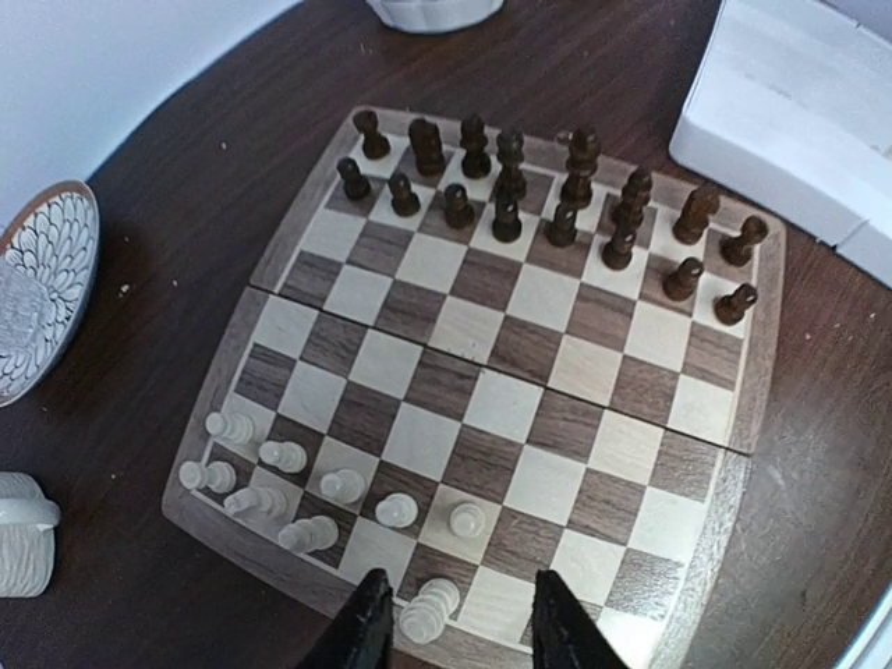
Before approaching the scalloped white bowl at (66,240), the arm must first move 36 cm left and 5 cm up.
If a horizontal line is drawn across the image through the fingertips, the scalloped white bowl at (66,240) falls above it.
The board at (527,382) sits 13 cm from the gripper's fingertips.
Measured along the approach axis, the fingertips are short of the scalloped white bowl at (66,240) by 26 cm.
